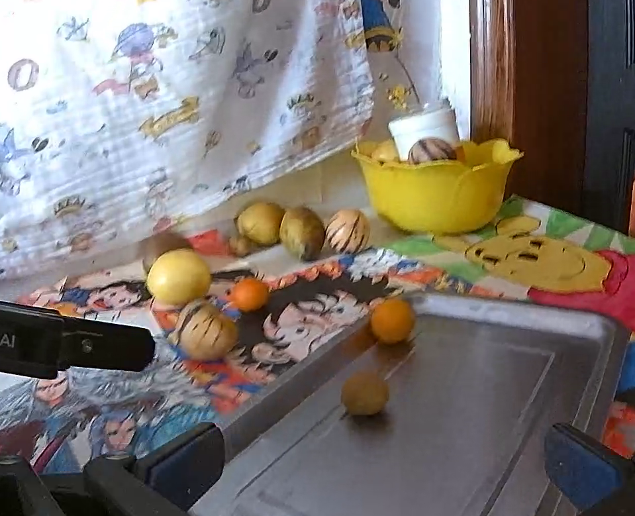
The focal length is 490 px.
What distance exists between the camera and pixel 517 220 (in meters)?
0.610

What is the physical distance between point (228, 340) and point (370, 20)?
1.628 feet

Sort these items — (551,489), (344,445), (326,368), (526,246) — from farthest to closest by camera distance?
(526,246) > (326,368) > (344,445) > (551,489)

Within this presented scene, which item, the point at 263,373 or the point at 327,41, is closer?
the point at 263,373

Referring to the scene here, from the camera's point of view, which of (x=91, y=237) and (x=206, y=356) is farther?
(x=91, y=237)

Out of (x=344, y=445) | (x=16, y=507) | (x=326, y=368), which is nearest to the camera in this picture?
(x=16, y=507)

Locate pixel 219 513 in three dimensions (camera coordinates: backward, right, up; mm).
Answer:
(-228, -54, -129)

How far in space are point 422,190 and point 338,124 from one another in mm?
168

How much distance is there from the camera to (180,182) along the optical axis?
1.790 feet

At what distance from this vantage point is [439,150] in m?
0.514

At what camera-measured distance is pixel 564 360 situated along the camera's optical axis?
308 mm

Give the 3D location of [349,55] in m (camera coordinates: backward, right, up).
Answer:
(-0.617, 0.035, 0.268)

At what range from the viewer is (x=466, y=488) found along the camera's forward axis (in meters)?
0.221

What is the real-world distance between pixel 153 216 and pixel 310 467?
1.232 feet

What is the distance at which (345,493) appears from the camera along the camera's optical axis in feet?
0.770

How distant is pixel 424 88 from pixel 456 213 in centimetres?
26.7

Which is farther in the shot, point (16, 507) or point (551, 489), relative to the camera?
point (551, 489)

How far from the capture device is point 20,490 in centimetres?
7.1

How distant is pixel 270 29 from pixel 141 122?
20.1 cm

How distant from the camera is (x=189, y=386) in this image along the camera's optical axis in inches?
13.42

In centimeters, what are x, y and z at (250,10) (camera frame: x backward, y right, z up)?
(-54.0, -8.7, 29.6)

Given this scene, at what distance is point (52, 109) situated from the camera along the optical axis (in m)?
0.438

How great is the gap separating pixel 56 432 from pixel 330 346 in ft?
0.679
